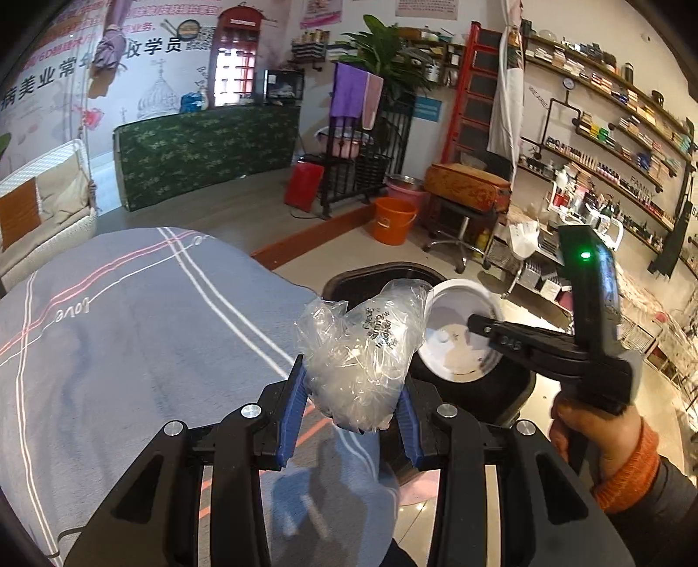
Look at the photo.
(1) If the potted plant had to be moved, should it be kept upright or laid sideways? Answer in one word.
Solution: Upright
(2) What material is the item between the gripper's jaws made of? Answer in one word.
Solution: Plastic
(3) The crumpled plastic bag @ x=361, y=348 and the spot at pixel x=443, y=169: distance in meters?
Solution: 1.61
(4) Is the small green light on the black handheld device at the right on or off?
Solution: The green light is on.
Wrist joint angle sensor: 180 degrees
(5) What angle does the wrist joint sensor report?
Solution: 180 degrees
